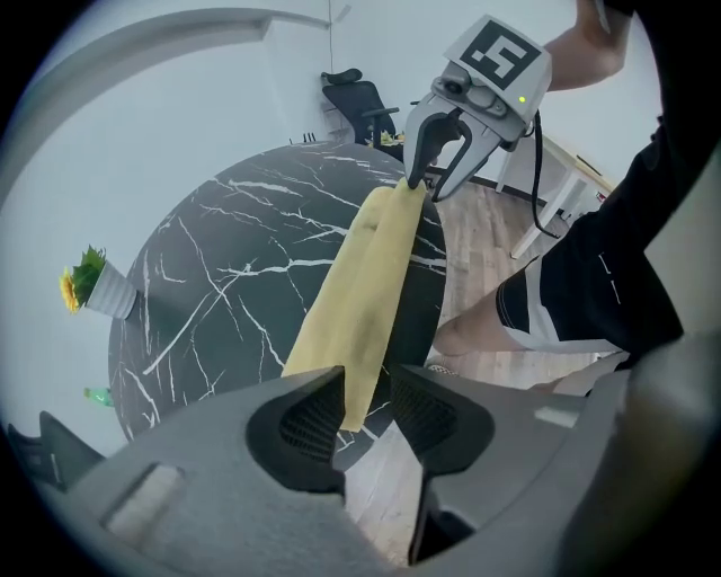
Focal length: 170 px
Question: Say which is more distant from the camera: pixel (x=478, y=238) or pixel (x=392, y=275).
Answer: pixel (x=478, y=238)

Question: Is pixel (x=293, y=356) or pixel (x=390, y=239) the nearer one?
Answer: pixel (x=293, y=356)

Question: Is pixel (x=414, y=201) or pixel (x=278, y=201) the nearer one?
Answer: pixel (x=414, y=201)

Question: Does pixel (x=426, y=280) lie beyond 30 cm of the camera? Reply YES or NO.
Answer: NO

